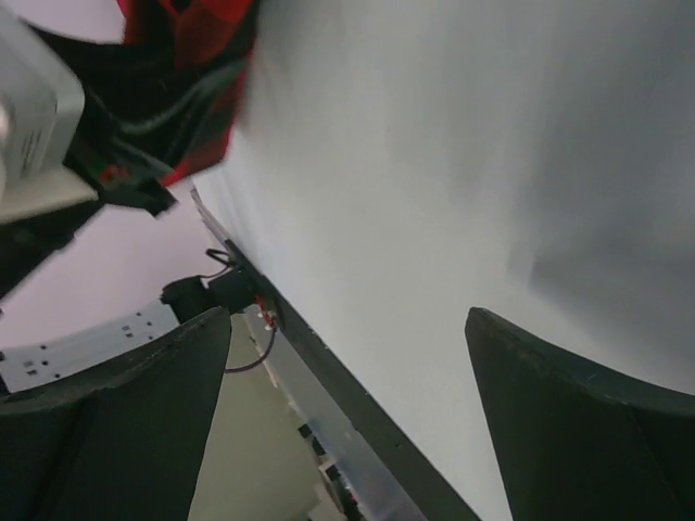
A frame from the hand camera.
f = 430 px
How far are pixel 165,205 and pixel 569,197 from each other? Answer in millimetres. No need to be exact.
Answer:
225 millimetres.
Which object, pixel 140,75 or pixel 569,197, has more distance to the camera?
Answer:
Pixel 140,75.
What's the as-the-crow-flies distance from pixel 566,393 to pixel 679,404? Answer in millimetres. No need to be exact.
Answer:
20 millimetres.
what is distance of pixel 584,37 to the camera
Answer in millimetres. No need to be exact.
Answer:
113 millimetres.
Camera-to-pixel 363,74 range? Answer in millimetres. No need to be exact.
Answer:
203 millimetres.
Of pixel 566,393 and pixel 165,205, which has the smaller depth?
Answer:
Pixel 566,393.
